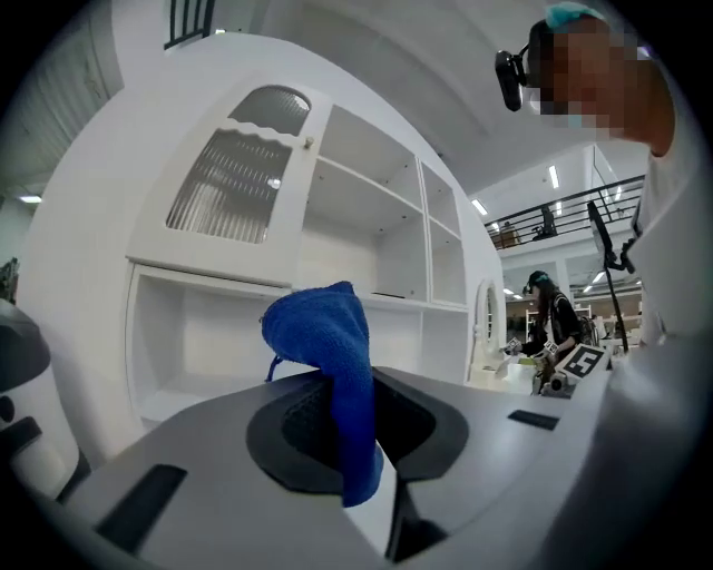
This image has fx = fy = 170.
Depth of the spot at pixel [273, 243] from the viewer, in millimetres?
269 millimetres or so.
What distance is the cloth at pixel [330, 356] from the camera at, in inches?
Depth: 3.4 inches.
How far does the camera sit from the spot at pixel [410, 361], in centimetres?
It's 76.3 centimetres away.
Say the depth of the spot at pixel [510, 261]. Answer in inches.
Its depth is about 119.3 inches.
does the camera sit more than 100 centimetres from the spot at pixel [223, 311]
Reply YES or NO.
NO
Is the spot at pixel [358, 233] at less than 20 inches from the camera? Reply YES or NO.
NO
